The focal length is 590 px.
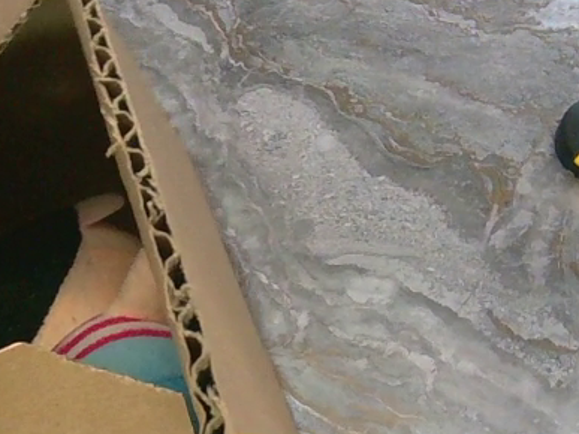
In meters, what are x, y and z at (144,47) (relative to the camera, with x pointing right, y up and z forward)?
(-0.101, 0.117, 0.402)

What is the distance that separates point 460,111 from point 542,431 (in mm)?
171

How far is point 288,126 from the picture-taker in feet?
1.157

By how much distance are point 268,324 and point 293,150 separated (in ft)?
0.344

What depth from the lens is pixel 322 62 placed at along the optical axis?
14.57 inches

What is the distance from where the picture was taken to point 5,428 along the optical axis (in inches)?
5.43

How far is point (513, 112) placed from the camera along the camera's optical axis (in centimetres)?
33.3

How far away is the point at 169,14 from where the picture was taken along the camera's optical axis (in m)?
0.412

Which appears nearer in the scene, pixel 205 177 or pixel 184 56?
pixel 205 177

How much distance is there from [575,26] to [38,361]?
33.8cm

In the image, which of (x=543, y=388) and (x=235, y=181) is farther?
(x=235, y=181)

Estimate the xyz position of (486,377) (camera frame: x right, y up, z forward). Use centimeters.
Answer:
(8.9, -7.3, 27.3)

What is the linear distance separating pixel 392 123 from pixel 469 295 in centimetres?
10.8

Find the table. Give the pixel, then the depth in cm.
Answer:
(385, 114), 34.6 cm

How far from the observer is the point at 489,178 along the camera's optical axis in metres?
0.317

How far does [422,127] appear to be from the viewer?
0.338 metres

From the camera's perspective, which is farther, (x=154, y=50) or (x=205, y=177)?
(x=154, y=50)

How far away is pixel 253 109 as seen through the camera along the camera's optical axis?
36.3cm
